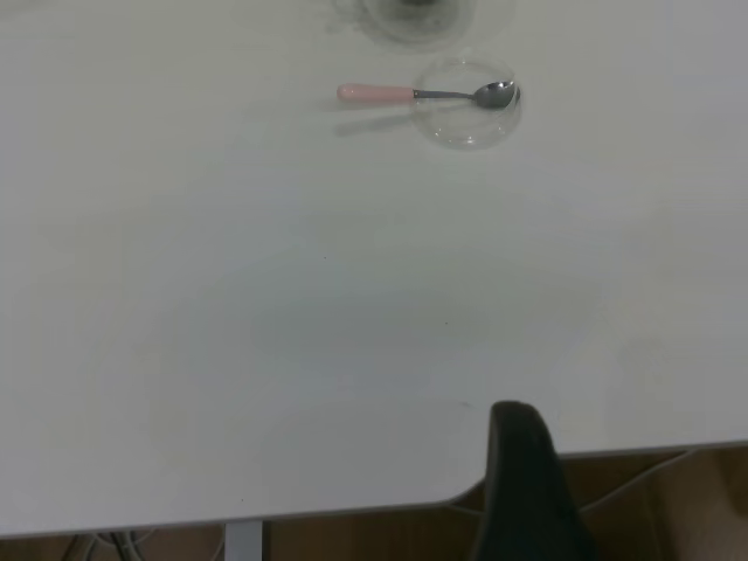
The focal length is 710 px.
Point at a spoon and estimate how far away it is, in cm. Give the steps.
Location: (494, 96)
Edge pixels: (339, 98), (514, 95)
Size in pixels = sqrt((514 - 339)^2 + (98 - 95)^2) = 175 px
True size ≈ 13.8 cm
Depth = focal length * true size / size in pixels = 710 * 13.8 / 175 = 56.0 cm
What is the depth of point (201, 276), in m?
0.514
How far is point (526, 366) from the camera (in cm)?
48.1
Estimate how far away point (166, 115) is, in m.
0.573
